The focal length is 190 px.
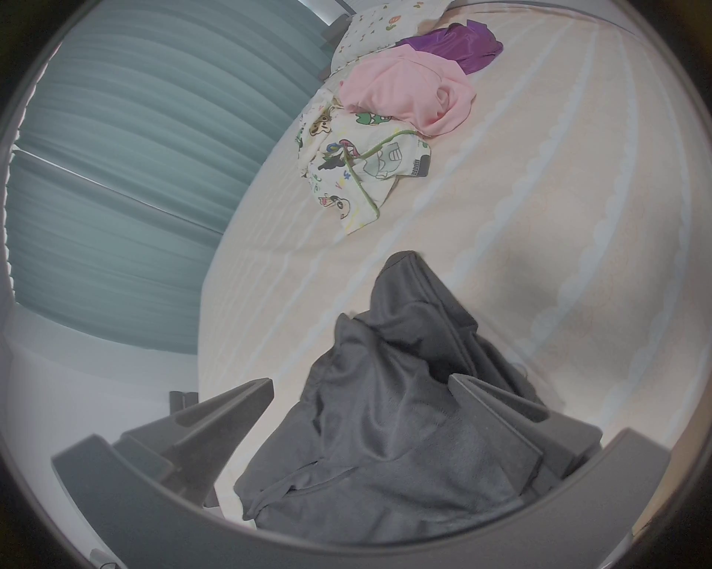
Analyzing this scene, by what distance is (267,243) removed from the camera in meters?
0.422

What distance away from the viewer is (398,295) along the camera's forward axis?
162mm

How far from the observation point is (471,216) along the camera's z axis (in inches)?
5.80

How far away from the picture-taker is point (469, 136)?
0.162m

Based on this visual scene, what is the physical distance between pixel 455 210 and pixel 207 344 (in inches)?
35.62

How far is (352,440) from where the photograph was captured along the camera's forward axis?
5.63 inches

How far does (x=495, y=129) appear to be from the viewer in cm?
14.2

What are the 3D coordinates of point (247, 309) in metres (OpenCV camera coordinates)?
(-0.249, 0.057, 0.405)

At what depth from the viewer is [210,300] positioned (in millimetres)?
781

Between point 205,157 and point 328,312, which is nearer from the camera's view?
point 328,312

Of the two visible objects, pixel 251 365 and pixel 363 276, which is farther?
pixel 251 365

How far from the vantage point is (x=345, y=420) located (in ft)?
0.542

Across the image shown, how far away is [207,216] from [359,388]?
161.5cm

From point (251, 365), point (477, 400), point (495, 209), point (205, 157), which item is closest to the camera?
point (477, 400)

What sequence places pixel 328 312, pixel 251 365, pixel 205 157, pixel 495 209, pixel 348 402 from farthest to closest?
pixel 205 157 → pixel 251 365 → pixel 328 312 → pixel 348 402 → pixel 495 209

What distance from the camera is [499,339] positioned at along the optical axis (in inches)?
4.45

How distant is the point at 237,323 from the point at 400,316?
435 mm

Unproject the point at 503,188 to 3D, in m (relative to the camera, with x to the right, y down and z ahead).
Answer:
(0.129, -0.084, 0.132)

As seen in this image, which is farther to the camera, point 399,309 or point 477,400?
point 399,309

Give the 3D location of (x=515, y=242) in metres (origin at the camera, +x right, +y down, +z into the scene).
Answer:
(0.122, -0.032, 0.119)

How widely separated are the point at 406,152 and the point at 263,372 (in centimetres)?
38.5

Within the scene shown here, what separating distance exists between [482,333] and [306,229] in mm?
293

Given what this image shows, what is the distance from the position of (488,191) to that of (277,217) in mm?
431
